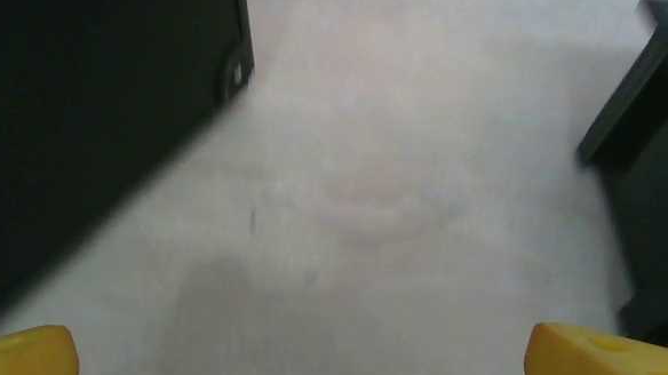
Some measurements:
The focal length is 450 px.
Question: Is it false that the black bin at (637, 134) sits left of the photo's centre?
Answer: yes

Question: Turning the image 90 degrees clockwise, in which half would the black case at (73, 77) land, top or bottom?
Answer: top

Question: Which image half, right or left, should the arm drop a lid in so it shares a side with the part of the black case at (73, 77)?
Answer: left

